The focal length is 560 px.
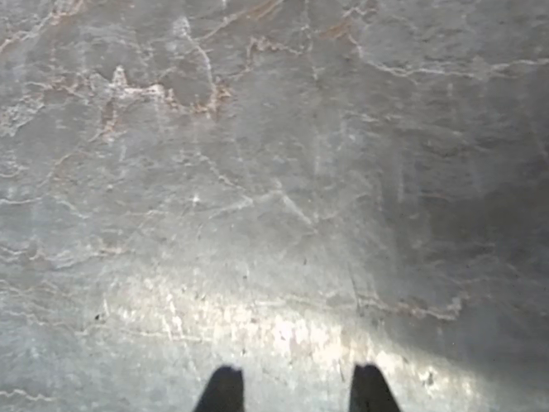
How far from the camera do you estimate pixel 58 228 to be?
0.18m

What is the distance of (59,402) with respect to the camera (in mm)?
190

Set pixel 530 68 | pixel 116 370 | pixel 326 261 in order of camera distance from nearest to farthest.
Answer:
pixel 530 68 → pixel 326 261 → pixel 116 370

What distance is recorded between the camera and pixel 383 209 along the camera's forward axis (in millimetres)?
145

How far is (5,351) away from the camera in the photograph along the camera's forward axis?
0.19m

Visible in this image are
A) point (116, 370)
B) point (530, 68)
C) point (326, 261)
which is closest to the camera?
point (530, 68)

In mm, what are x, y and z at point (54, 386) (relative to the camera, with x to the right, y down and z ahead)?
(-68, 50, 190)

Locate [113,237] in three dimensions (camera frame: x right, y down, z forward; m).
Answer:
(-0.048, 0.007, 0.174)

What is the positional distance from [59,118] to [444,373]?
0.13 m

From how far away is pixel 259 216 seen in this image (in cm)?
15.7

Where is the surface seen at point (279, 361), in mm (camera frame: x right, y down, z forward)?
(2, 37, 162)

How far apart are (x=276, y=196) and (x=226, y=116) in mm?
25

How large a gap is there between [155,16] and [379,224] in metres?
0.08

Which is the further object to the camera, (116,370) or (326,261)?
(116,370)

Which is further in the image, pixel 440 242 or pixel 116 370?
pixel 116 370

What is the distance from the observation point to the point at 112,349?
0.18 metres

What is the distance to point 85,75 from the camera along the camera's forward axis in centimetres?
16.9

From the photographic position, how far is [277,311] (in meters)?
0.16

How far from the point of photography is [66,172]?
176mm

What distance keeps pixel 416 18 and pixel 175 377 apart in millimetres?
116

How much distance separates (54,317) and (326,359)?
0.286 ft

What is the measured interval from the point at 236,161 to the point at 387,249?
0.151 feet
